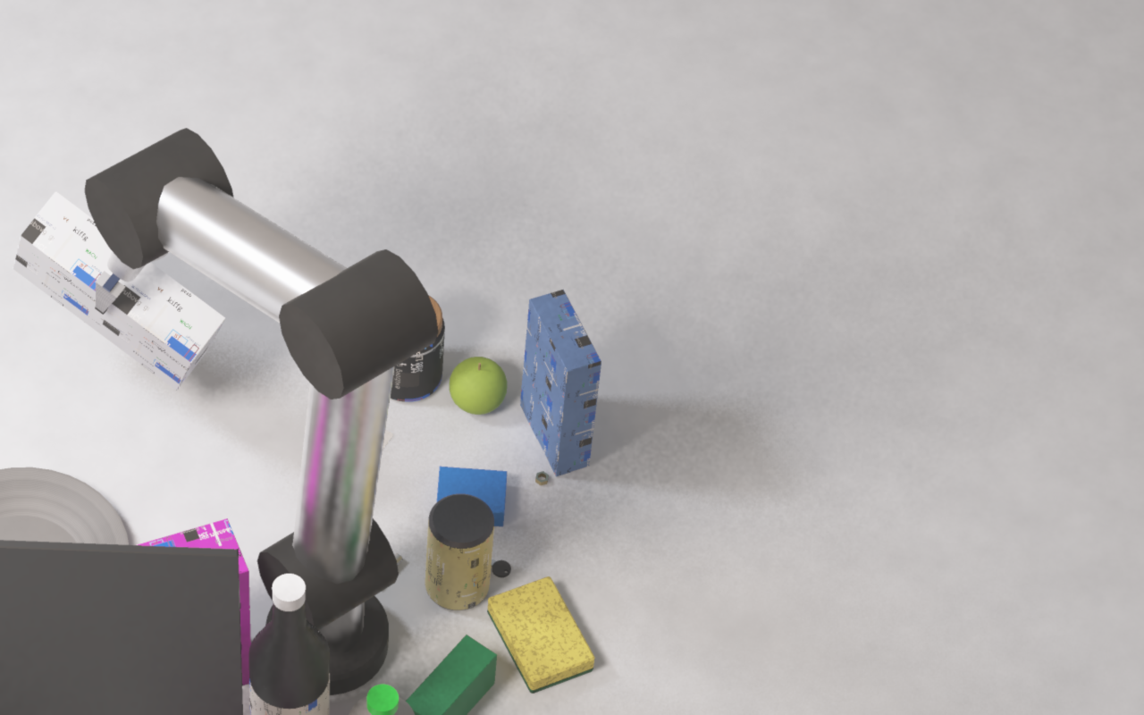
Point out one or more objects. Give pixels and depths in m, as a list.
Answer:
- bottle (289, 658): 3.059 m

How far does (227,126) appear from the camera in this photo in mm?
3732

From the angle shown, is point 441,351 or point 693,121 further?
point 693,121

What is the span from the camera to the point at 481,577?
3325mm

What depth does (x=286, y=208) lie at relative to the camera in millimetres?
3665

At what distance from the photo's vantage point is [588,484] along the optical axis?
11.371ft

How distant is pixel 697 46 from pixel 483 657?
0.917 metres

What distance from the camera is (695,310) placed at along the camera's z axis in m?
3.616

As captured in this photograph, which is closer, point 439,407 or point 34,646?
point 34,646

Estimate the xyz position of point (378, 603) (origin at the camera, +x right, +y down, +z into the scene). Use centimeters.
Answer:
(-19.5, 24.8, 331.9)

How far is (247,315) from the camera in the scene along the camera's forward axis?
11.719 feet

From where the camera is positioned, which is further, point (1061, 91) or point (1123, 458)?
point (1061, 91)

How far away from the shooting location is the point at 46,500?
339.7 cm

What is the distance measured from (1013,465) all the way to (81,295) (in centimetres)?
100.2

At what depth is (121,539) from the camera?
3361mm

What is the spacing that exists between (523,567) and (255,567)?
0.275 metres

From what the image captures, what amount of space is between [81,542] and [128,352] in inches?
7.87

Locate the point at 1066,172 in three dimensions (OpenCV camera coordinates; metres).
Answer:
(0.567, -0.212, 3.773)
